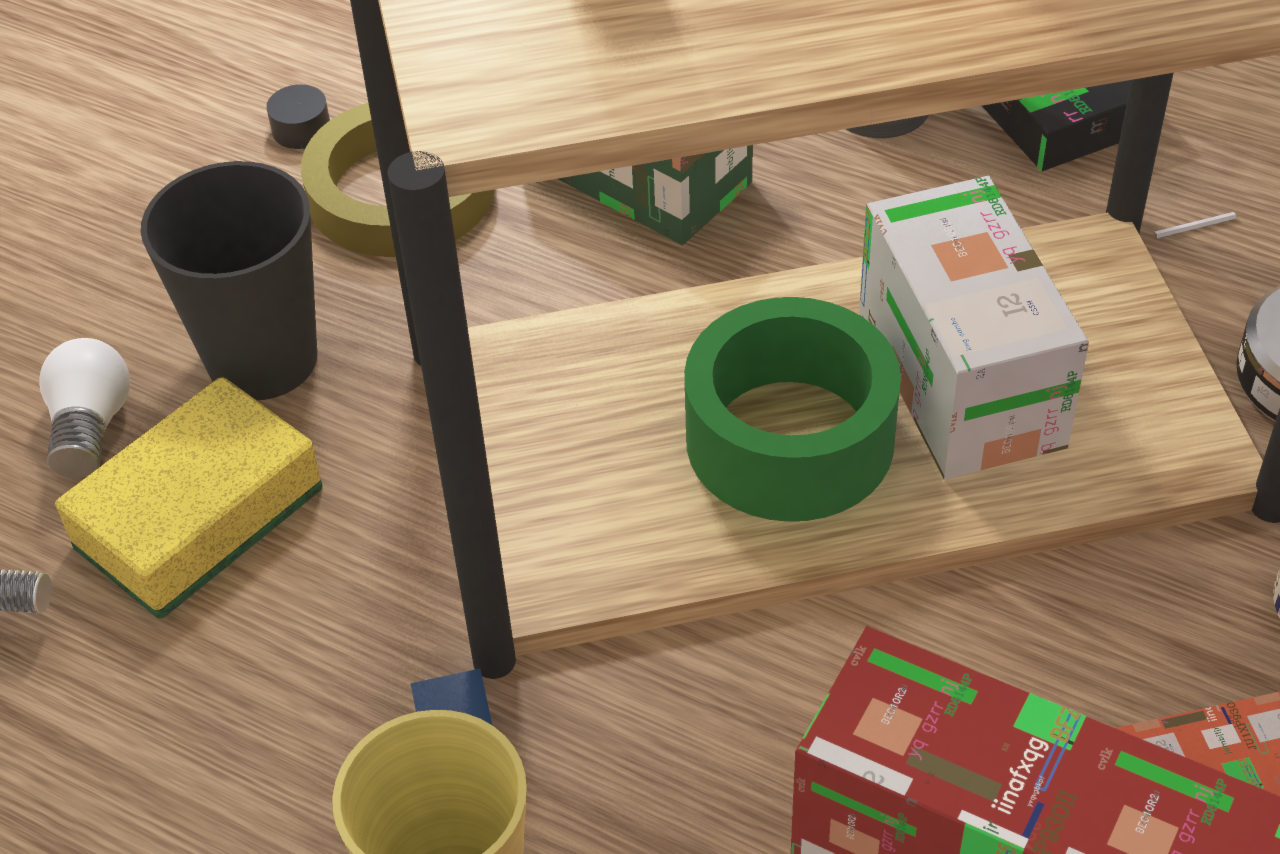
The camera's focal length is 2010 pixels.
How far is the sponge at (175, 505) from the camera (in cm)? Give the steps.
Actual span: about 11.2 cm
Endpoints: (98, 568), (281, 419)
Span in the image = sqrt((281 - 98)^2 + (568 - 419)^2) = 236 px
Distance from the camera = focal length * actual span / span in the image = 2010 * 11.2 / 236 = 95.4 cm
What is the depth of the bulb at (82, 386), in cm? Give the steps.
Actual span: about 7.1 cm
Endpoints: (50, 467), (100, 341)
Span in the image = sqrt((100 - 50)^2 + (467 - 341)^2) = 136 px
Distance from the camera = focal length * actual span / span in the image = 2010 * 7.1 / 136 = 104.9 cm
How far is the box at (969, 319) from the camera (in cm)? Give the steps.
Actual span: about 14.3 cm
Endpoints: (907, 194), (1038, 455)
Span in the image = sqrt((1038 - 907)^2 + (455 - 194)^2) = 292 px
Distance from the camera = focal length * actual span / span in the image = 2010 * 14.3 / 292 = 98.4 cm
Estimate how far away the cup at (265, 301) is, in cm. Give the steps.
Actual span: about 12.0 cm
Endpoints: (199, 168), (304, 379)
Span in the image = sqrt((304 - 199)^2 + (379 - 168)^2) = 236 px
Distance from the camera = focal length * actual span / span in the image = 2010 * 12.0 / 236 = 102.2 cm
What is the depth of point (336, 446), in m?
1.021
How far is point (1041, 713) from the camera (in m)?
0.661
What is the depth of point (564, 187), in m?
1.141
